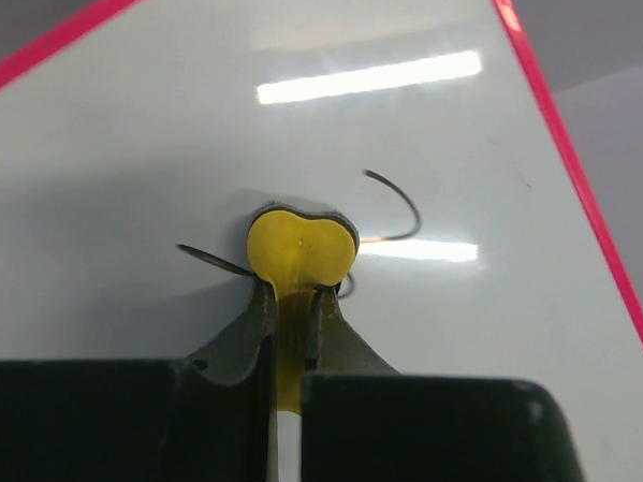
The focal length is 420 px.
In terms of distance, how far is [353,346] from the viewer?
87 mm

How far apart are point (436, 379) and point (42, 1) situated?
0.183 meters

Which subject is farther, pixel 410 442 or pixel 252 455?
pixel 252 455

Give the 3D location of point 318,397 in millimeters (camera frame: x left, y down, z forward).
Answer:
(0, 12, 31)

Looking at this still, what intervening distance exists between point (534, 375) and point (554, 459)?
0.585 feet

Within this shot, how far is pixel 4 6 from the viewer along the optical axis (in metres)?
0.145

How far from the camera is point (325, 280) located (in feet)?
0.442

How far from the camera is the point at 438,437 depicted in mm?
30

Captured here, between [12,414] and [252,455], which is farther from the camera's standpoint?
[252,455]

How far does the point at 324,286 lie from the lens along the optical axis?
134 mm

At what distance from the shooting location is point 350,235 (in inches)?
5.33

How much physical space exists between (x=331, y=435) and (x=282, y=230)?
106 millimetres

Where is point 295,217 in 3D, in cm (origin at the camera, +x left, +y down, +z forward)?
(0.8, -0.8, 13.5)

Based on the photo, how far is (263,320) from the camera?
4.04 inches

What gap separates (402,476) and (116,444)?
20mm

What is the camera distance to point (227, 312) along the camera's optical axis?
15.6 centimetres

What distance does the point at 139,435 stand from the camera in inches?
1.20

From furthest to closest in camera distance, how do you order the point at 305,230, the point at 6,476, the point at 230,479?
1. the point at 305,230
2. the point at 230,479
3. the point at 6,476

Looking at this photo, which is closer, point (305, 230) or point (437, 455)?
point (437, 455)

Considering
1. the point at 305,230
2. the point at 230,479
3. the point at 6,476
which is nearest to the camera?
the point at 6,476

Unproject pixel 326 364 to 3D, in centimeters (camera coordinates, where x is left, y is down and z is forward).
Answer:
(-0.1, 2.3, 7.7)
